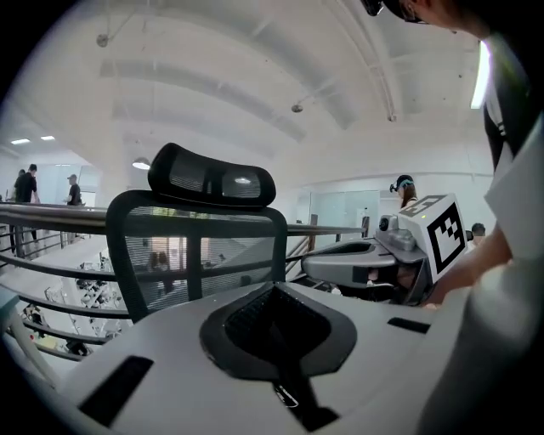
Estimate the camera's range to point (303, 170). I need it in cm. 356
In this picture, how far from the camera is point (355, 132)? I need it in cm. 238
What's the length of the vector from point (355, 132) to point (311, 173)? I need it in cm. 153
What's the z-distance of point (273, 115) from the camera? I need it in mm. 2634
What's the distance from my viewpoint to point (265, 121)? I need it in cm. 285
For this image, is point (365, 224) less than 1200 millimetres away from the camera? No.
